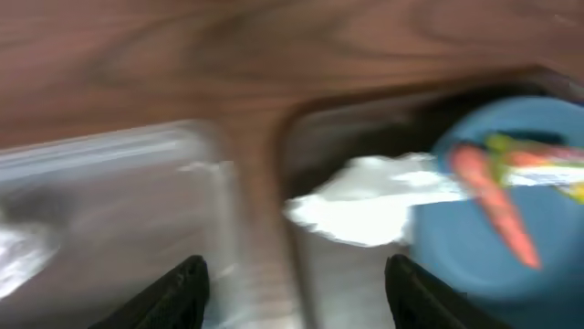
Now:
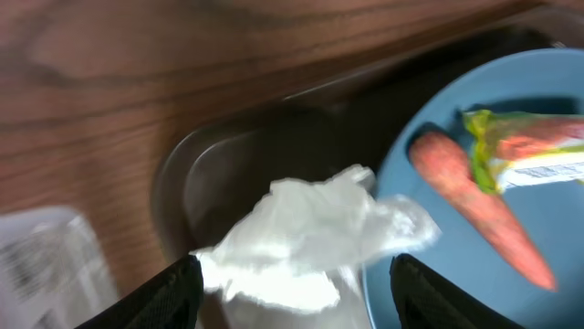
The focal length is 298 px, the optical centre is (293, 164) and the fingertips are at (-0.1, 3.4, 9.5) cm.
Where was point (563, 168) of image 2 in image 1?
[548, 175]
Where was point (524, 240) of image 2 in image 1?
[518, 227]
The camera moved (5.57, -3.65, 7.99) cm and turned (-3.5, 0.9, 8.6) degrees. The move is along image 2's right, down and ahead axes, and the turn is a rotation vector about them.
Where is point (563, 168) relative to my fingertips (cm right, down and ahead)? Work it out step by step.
In image 1: (548, 175)
Lens distortion: small
Without the rotation = (548, 175) rotated by (3.5, -0.9, -8.6) degrees = (538, 119)
Shift in y = 119 - 168 = -49 px
Pixels from centre = 119 - 164 = -45 px
Depth = (focal length × move down - pixels from centre × move ahead) / shift = (298 × (-3.65) - (-45) × 7.99) / (-49) = (-1087.7 - (-359.55)) / (-49) = -728.15 / (-49) = 14.9 cm
Right of the camera ≈ 13.7 cm
Down from the camera ≈ 0.2 cm
From the fingertips = (right, down, depth) - fingertips = (13.7, 0.2, 14.9) - (-0.1, 3.4, 9.5) = (13.8, -3.2, 5.4) cm
Would closing now pinch that exact spot? no
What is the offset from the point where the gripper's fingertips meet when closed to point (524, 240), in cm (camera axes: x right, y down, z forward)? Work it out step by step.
In image 1: (518, 227)
Lens distortion: small
Without the rotation = (518, 227) rotated by (3.5, -0.9, -8.6) degrees = (514, 174)
Shift in y = 174 - 240 = -66 px
Pixels from centre = 174 - 164 = 10 px
Depth = (focal length × move down - pixels from centre × move ahead) / shift = (298 × (-3.65) - 10 × 7.99) / (-66) = (-1087.7 - 79.9) / (-66) = -1167.6 / (-66) = 17.7 cm
Right of the camera ≈ 13.9 cm
Down from the camera ≈ 4.6 cm
From the fingertips = (right, down, depth) - fingertips = (13.9, 4.6, 17.7) - (-0.1, 3.4, 9.5) = (14.0, 1.2, 8.2) cm
Would closing now pinch that exact spot? no
